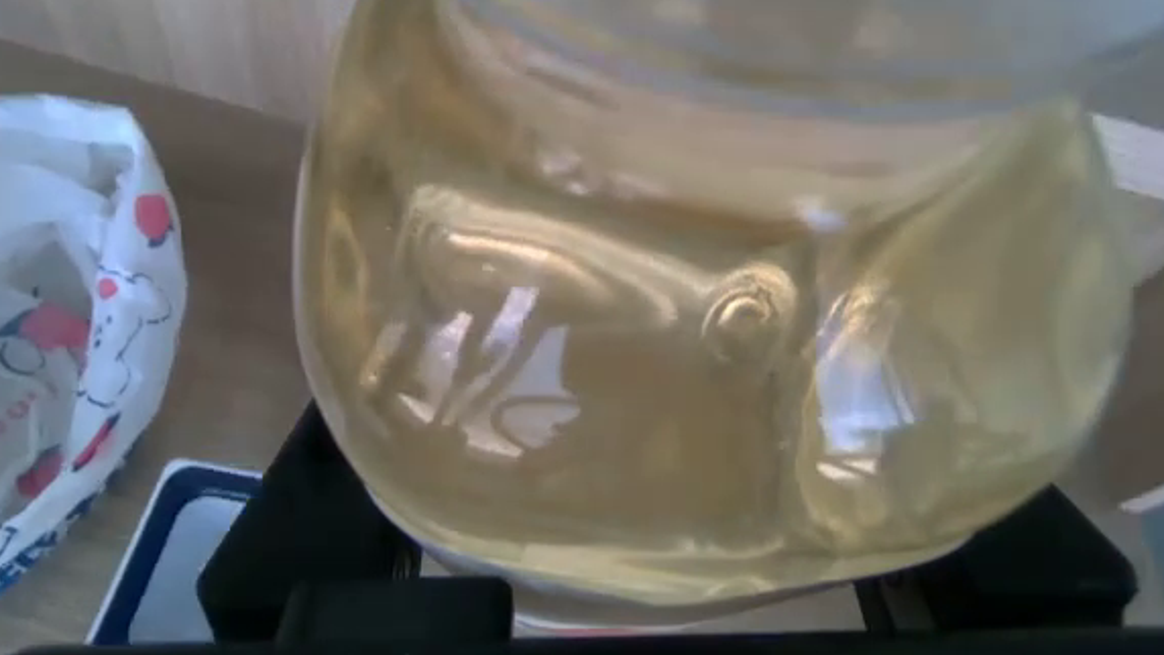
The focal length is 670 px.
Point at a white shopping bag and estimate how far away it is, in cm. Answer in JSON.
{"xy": [41, 226], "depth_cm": 40.9}
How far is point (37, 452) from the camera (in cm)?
36.2
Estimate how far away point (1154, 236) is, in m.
0.45
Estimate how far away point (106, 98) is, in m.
0.56
